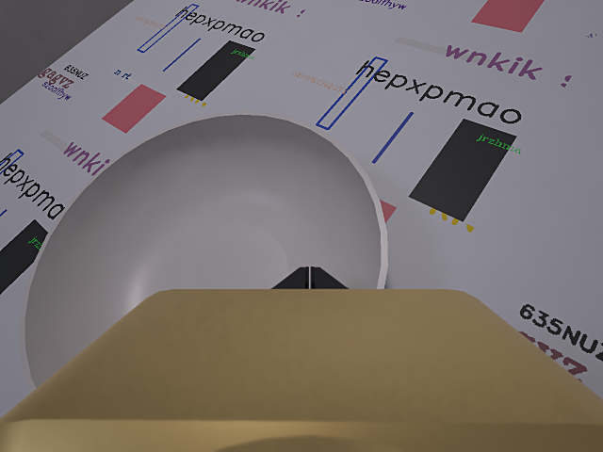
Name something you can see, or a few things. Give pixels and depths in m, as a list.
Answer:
- bowl [200, 227]: 0.245 m

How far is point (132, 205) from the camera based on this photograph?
9.46 inches

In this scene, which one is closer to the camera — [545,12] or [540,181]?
[540,181]

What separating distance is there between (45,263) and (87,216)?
0.036 m

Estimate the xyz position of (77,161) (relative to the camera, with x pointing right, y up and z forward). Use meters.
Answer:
(-0.193, 0.056, 0.311)

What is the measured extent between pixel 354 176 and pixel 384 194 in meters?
0.049

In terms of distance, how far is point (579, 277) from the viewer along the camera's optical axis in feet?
0.614

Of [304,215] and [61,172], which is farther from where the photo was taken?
[61,172]

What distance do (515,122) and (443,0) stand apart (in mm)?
153

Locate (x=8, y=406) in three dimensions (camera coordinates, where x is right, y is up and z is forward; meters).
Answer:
(-0.175, -0.107, 0.215)

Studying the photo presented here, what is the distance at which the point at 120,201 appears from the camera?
237mm

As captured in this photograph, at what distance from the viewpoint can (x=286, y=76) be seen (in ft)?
1.021

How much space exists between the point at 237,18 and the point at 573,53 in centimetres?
29.8

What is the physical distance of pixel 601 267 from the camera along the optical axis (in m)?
0.187

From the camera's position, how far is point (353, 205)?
0.199 m

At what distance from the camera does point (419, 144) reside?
24.9 centimetres

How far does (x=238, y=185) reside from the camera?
0.247 meters

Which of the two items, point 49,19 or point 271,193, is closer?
point 271,193
